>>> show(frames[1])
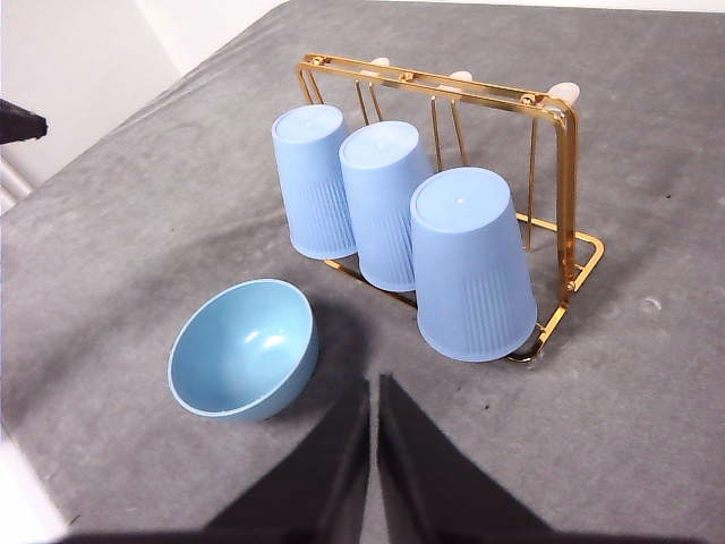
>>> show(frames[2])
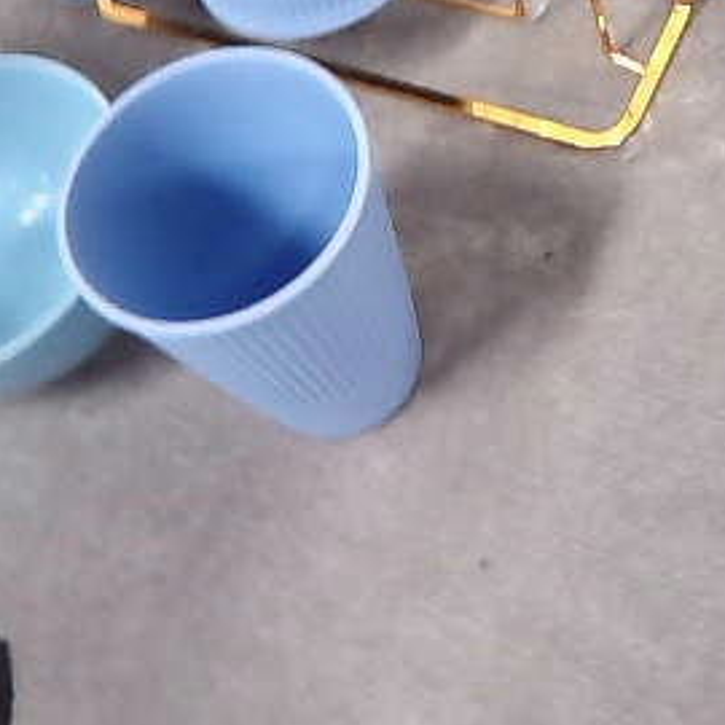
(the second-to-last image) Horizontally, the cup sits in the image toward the right.
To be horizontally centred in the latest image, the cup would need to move right.
